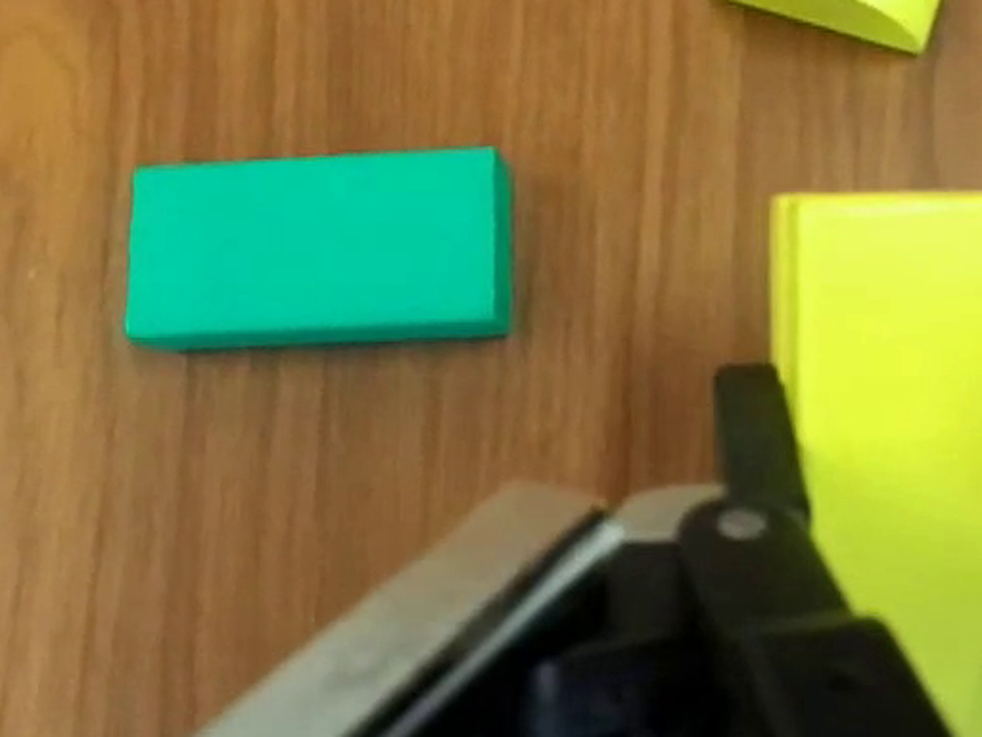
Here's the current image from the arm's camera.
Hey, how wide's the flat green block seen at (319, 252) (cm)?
3.0 centimeters.
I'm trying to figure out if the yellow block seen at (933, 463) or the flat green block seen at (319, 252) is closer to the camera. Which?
The yellow block.
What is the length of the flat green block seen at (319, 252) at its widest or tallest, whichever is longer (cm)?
6.1 centimeters.
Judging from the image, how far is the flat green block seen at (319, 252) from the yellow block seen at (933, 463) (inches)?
4.3 inches.
